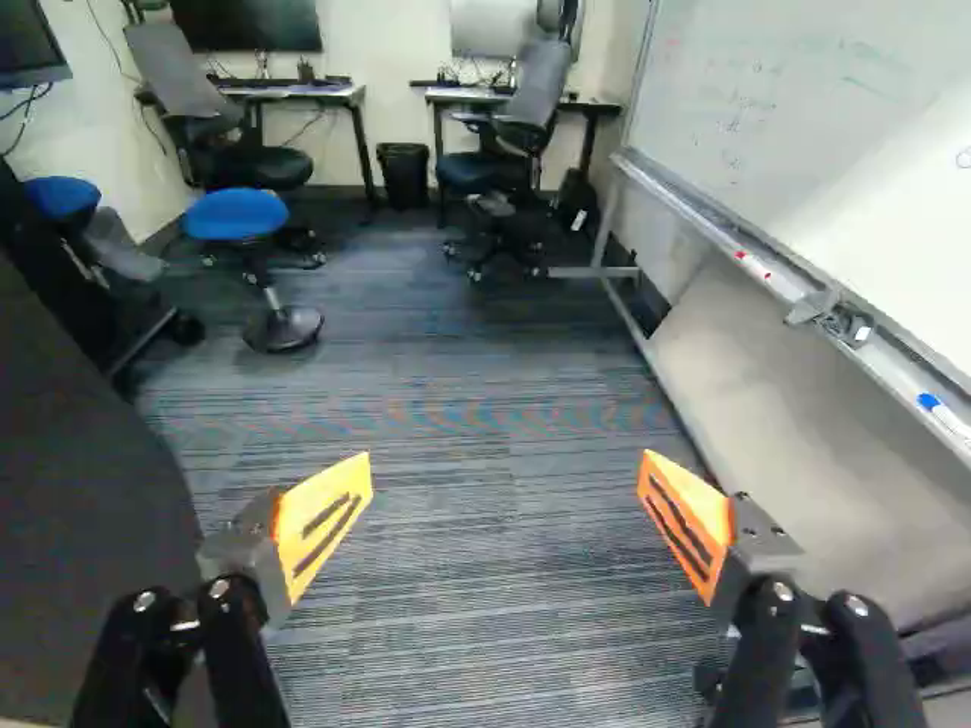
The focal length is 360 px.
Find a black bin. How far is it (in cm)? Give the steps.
Position in the image: (402, 160)
Opposite edges: (384, 176), (427, 176)
Apparent size = 427 - 384 = 43 px
Physical size ≈ 30.6 cm
Depth = focal length * physical size / apparent size = 360 * 30.6 / 43 = 256.2 cm
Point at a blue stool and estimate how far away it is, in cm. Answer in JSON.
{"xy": [237, 220], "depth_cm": 118.1}
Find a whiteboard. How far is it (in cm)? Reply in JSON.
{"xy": [817, 114], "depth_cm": 73.9}
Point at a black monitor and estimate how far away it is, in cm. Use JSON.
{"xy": [214, 23], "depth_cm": 204.9}
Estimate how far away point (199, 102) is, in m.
1.638
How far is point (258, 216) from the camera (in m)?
1.211
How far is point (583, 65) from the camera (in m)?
2.494
